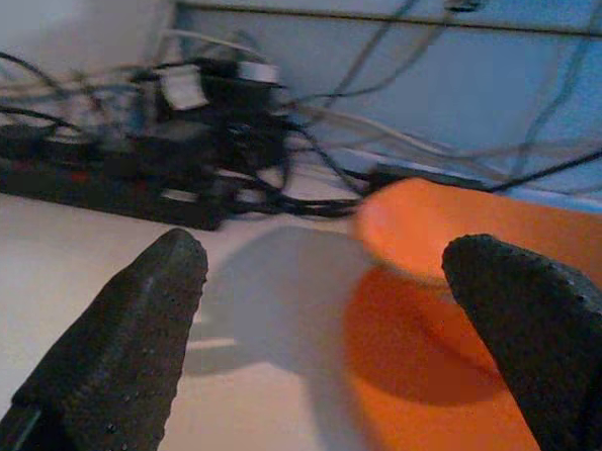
What's the depth to point (139, 261)? Report lengths in centimetres. Leave out the unit.
8.3
What's the depth of point (534, 24) in this frame? Report lengths in centimetres. Leave out the unit.
41.9
I'd like to know the distance between point (477, 319) and point (534, 24). Report lengths in centimetres. Leave out the unit.
44.8
Calculate the distance from point (384, 143) to point (415, 202). Report lengths in centimetres. Leave out the unit.
27.1
Which of point (477, 319) and point (125, 223) is at the front, depth-wise?
point (477, 319)
